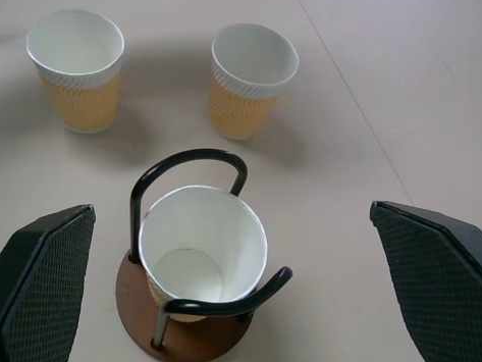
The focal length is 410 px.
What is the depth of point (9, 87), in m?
0.384
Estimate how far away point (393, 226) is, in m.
0.093
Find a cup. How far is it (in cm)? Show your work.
Location: (75, 47)
Edge pixels: (59, 11), (113, 121)
Apparent size = √((113 − 59)² + (121 − 11)²) = 123 px
True size ≈ 10.2 cm
Depth = focal length × true size / apparent size = 410 × 10.2 / 123 = 34.0 cm
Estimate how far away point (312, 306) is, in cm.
32.0
